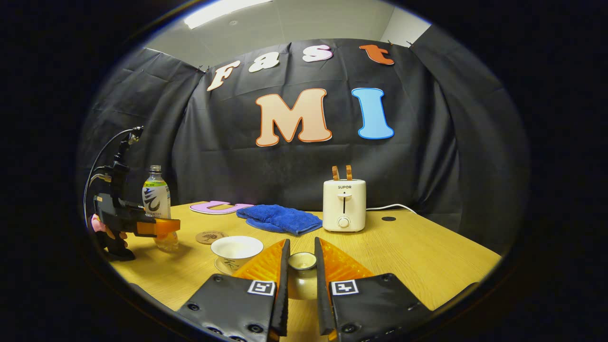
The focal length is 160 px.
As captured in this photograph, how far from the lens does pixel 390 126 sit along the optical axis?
0.61 metres

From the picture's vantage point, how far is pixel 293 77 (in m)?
0.73

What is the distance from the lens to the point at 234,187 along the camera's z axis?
0.88 m

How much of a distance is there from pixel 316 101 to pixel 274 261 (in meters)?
0.79

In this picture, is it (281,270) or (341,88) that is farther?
(341,88)

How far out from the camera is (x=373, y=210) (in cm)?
66.8

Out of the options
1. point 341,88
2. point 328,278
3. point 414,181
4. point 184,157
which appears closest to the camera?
point 328,278

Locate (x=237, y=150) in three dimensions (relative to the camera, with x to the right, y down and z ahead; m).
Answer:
(-0.409, -0.170, 0.848)

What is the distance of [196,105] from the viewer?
0.92 metres

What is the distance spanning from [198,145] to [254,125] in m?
0.53

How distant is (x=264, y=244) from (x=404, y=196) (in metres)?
0.65

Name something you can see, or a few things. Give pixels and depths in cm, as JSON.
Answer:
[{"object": "round coaster", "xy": [211, 236], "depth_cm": 34.6}, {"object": "cream toaster", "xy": [344, 204], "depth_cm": 42.4}, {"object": "white teacup", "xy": [236, 249], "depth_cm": 22.7}, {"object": "blue cloth", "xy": [280, 218], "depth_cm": 49.6}, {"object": "teacup lid", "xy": [302, 261], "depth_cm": 11.2}, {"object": "wooden table", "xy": [417, 256], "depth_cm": 21.5}]

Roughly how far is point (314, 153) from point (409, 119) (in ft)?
1.75

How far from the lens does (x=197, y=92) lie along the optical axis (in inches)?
36.39

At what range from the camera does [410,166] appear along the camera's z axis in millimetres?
594

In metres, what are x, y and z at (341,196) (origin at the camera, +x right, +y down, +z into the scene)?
(0.107, 0.073, 0.426)

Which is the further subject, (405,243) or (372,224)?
(372,224)

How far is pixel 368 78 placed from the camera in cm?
62.4
